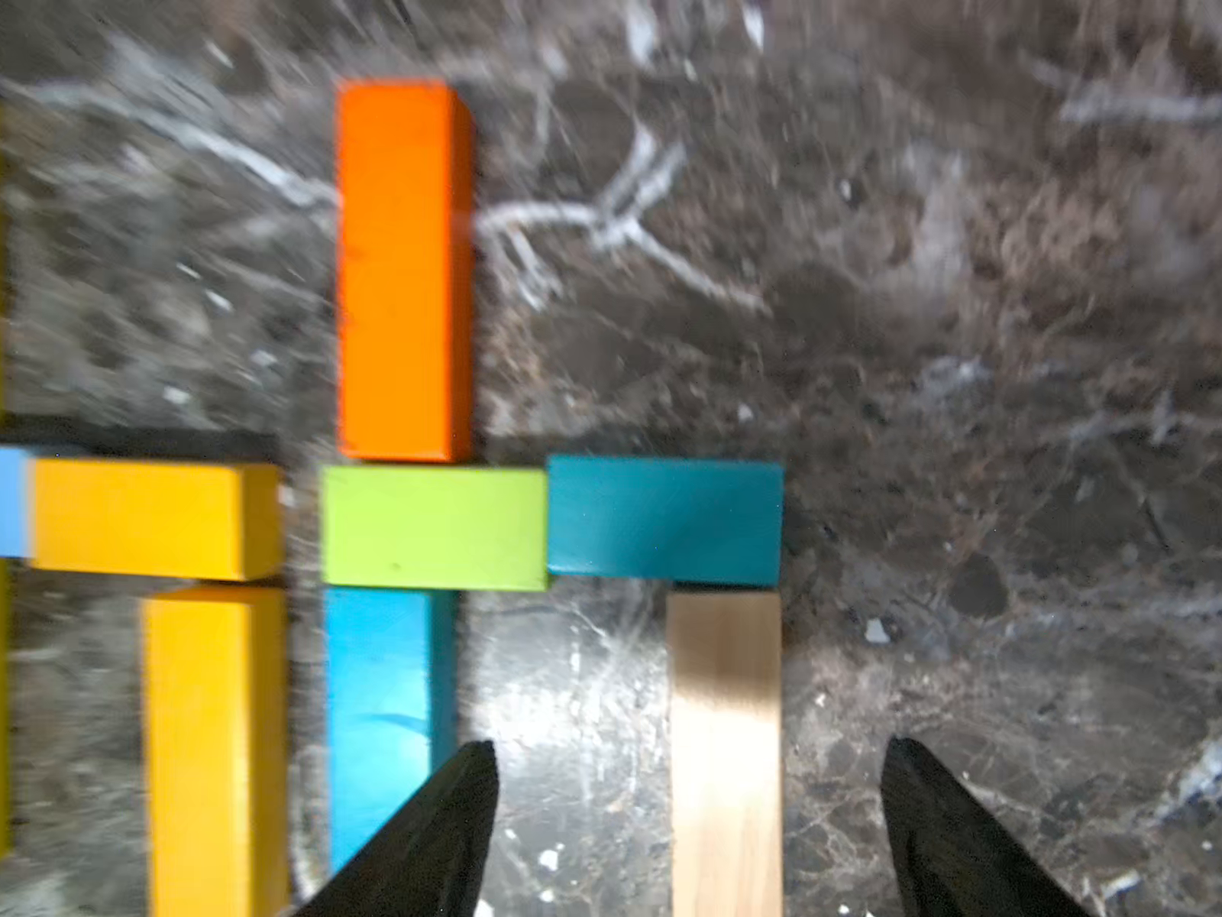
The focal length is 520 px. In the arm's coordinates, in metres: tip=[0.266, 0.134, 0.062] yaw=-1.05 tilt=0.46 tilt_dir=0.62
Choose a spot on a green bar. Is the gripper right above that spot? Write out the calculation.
Green bar: pixel (433, 528)
Spot straight below the gripper: (693, 676)
Offset right in the image: about -0.068 m
Offset up in the image: about 0.037 m
Image right, in the arm's axes = (cos(yaw), sin(yaw)) = (cos(-1.05), sin(-1.05)) = (0.498, -0.867)
Image up, in the arm's axes = (-sin(yaw), cos(yaw)) = (0.867, 0.498)
Move = offset right * image right + offset up * image up = -0.068 * (0.498, -0.867) + 0.037 * (0.867, 0.498) = (-0.002, 0.077) m
Target = tip + move = (0.266, 0.134) + (-0.002, 0.077) = (0.264, 0.211) m
Distance to move = sqrt((-0.002)^2 + 0.077^2) = 0.077 m
Lined up (within 0.02 m)? 0.077 >= 0.02, so no
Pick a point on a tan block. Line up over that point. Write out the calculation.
Tan block: pixel (721, 716)
Spot straight below the gripper: (693, 676)
Offset right in the image: about 0.008 m
Offset up in the image: about -0.009 m
Image right, in the arm's axes = (cos(yaw), sin(yaw)) = (cos(-1.05), sin(-1.05)) = (0.498, -0.867)
Image up, in the arm's axes = (-sin(yaw), cos(yaw)) = (0.867, 0.498)
Move = offset right * image right + offset up * image up = 0.008 * (0.498, -0.867) + (-0.009) * (0.867, 0.498) = (-0.004, -0.011) m
Target = tip + move = (0.266, 0.134) + (-0.004, -0.011) = (0.262, 0.123) m
Distance to move = sqrt((-0.004)^2 + (-0.011)^2) = 0.012 m
Lined up before the move (within 0.02 m)? 0.012 < 0.02, so yes
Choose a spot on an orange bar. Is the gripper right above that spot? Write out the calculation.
Orange bar: pixel (404, 270)
Spot straight below the gripper: (693, 676)
Offset right in the image: about -0.074 m
Offset up in the image: about 0.098 m
Image right, in the arm's axes = (cos(yaw), sin(yaw)) = (cos(-1.05), sin(-1.05)) = (0.498, -0.867)
Image up, in the arm's axes = (-sin(yaw), cos(yaw)) = (0.867, 0.498)
Move = offset right * image right + offset up * image up = -0.074 * (0.498, -0.867) + 0.098 * (0.867, 0.498) = (0.048, 0.113) m
Target = tip + move = (0.266, 0.134) + (0.048, 0.113) = (0.314, 0.247) m
Distance to move = sqrt(0.048^2 + 0.113^2) = 0.123 m
Lined up (within 0.02 m)? 0.123 >= 0.02, so no
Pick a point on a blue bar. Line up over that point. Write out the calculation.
Blue bar: pixel (386, 716)
Spot straight below the gripper: (693, 676)
Offset right in the image: about -0.083 m
Offset up in the image: about -0.011 m
Image right, in the arm's axes = (cos(yaw), sin(yaw)) = (cos(-1.05), sin(-1.05)) = (0.498, -0.867)
Image up, in the arm's axes = (-sin(yaw), cos(yaw)) = (0.867, 0.498)
Move = offset right * image right + offset up * image up = -0.083 * (0.498, -0.867) + (-0.011) * (0.867, 0.498) = (-0.051, 0.066) m
Target = tip + move = (0.266, 0.134) + (-0.051, 0.066) = (0.215, 0.200) m
Distance to move = sqrt((-0.051)^2 + 0.066^2) = 0.083 m
Lined up before the move (within 0.02 m)? 0.083 >= 0.02, so no
